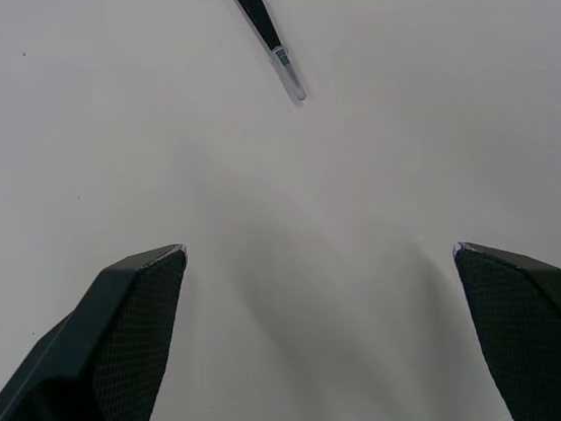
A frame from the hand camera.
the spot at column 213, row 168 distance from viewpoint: 13.9 centimeters
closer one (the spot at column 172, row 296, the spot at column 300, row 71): the spot at column 172, row 296
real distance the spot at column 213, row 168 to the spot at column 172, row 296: 5.8 centimeters
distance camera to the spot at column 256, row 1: 16.0 centimeters
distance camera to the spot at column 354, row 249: 12.2 centimeters
